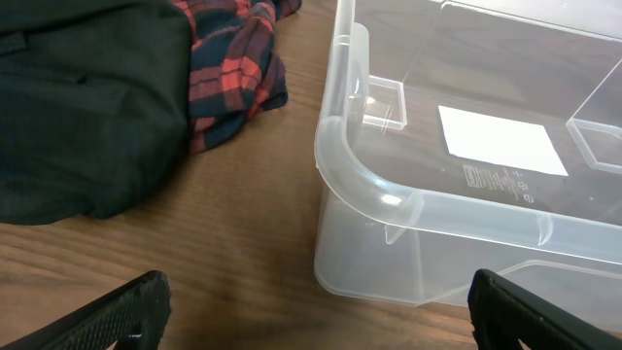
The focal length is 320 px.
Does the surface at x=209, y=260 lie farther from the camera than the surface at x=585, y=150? no
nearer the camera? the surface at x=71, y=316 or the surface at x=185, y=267 From the camera's viewpoint, the closer of the surface at x=71, y=316 and the surface at x=185, y=267 is the surface at x=71, y=316.
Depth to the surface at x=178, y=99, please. From where the picture was taken, the surface at x=178, y=99 is about 217 mm away.
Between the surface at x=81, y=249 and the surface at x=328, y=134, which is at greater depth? Ranking the surface at x=81, y=249 and the surface at x=328, y=134 by depth, the farther comes out as the surface at x=81, y=249.
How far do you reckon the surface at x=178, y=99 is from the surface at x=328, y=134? distance from the surface at x=178, y=99 to the surface at x=328, y=134 is roughly 149 mm
